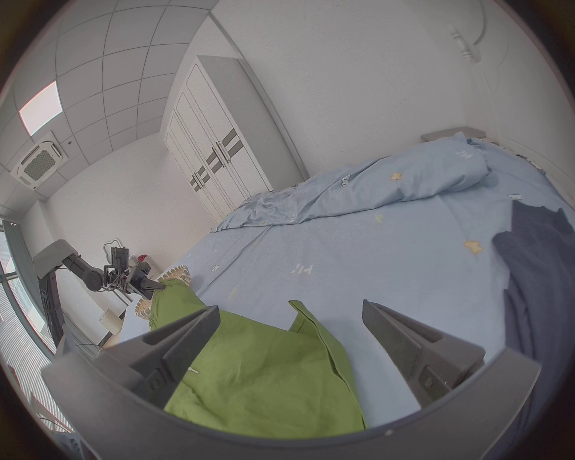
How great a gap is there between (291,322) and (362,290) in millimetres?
126

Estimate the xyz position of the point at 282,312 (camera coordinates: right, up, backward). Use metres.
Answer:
(-0.007, -0.148, -0.259)

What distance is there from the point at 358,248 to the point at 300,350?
22.2 centimetres

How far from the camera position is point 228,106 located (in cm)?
103.0

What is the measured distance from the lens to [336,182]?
1.782 feet

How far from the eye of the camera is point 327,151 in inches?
53.58

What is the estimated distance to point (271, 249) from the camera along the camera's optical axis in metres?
0.484

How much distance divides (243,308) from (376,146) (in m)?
1.443

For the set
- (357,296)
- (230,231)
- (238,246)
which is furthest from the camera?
(230,231)

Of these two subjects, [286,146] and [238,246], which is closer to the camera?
[238,246]

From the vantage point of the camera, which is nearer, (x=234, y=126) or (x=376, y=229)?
(x=376, y=229)

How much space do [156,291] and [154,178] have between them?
3.101 metres

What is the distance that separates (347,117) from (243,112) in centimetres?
90.5

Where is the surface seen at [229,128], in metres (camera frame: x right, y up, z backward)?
(-0.487, 0.877, -1.141)

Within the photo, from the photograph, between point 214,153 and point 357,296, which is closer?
point 357,296

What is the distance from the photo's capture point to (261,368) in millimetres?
167

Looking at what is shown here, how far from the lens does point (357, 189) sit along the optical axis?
0.441 m

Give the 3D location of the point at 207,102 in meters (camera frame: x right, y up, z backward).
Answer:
(-0.721, 1.161, -1.062)

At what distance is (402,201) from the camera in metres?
0.352

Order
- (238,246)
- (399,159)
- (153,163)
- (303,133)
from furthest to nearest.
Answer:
1. (153,163)
2. (303,133)
3. (238,246)
4. (399,159)

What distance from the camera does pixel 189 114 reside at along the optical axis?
1.252 metres

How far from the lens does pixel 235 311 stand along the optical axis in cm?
31.4

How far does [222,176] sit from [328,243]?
1.595m
